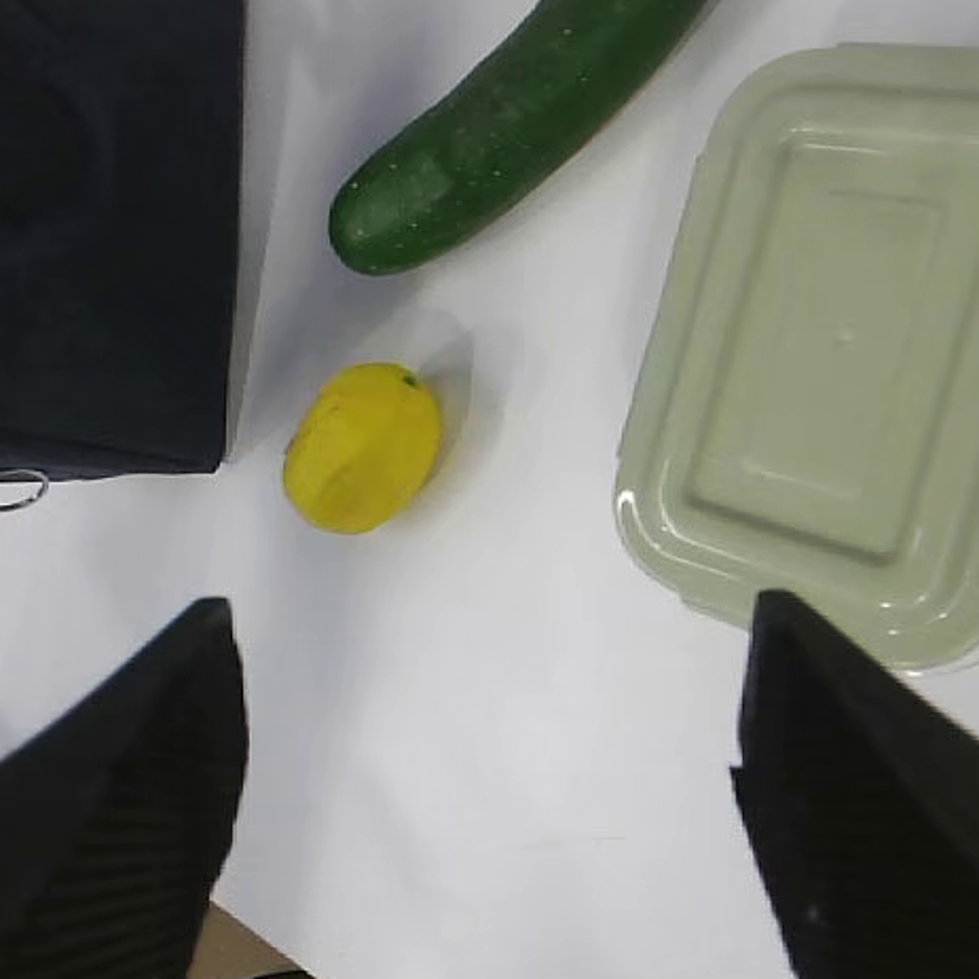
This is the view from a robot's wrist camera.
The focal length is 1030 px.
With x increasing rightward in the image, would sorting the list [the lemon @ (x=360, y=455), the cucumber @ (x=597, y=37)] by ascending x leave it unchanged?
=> yes
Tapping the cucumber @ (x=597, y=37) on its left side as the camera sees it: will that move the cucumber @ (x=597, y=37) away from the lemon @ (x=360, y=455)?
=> yes
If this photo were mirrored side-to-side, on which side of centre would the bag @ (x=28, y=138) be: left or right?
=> right
